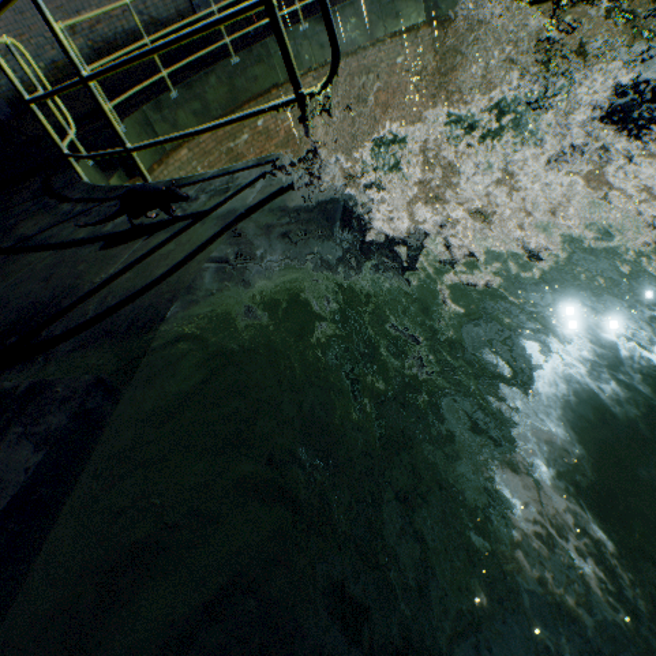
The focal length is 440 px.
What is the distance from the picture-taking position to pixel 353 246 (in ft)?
7.05

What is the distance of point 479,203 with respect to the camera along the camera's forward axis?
2358mm

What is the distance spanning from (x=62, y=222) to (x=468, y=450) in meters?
3.46

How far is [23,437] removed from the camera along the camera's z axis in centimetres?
118

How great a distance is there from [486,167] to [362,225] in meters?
8.67

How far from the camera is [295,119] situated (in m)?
9.50

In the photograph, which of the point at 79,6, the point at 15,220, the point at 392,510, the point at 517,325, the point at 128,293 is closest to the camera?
the point at 392,510

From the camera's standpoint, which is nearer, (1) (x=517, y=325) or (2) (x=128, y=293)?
(1) (x=517, y=325)

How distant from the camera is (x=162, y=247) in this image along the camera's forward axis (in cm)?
226

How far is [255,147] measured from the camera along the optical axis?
365 inches

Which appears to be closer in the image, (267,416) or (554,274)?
(267,416)

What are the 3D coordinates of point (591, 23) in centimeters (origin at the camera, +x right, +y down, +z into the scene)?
(407, -467, 714)

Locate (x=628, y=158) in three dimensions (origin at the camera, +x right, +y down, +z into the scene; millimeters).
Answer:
(1338, -747, 2012)

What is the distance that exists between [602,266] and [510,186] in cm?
119

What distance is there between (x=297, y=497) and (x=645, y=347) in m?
0.97

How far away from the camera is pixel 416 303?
158 centimetres

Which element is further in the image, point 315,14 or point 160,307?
point 315,14

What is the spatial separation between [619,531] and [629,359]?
473 millimetres

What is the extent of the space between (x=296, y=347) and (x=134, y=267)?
47.5 inches

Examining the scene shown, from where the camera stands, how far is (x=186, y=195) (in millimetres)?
2455

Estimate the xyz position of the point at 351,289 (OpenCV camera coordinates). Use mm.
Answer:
(96, -153, 1835)

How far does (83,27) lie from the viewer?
9494 mm

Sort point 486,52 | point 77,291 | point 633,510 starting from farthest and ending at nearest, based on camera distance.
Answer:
1. point 486,52
2. point 77,291
3. point 633,510
